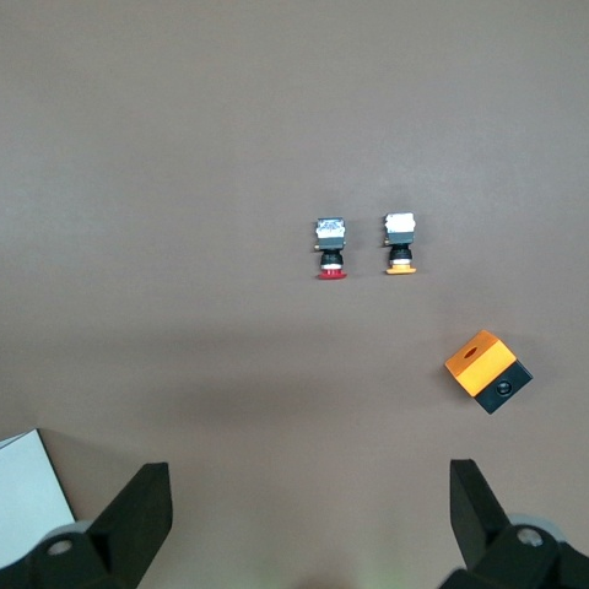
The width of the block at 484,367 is 0.088 metres.
